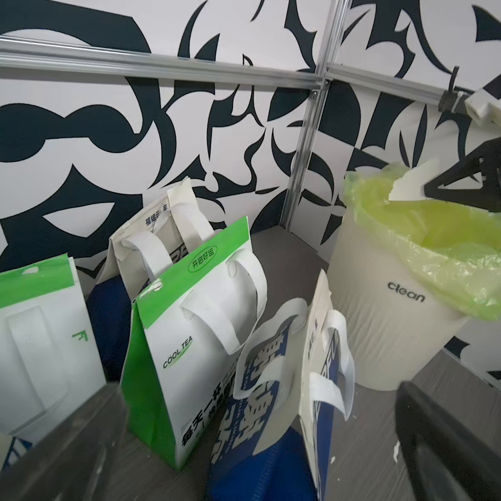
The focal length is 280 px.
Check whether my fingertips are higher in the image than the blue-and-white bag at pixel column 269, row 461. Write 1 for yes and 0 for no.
1
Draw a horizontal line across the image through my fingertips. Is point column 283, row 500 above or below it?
below
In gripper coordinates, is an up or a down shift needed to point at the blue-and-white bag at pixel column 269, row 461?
down
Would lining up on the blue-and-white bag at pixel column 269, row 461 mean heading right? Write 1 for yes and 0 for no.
1
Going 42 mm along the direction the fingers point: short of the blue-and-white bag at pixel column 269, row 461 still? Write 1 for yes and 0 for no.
1
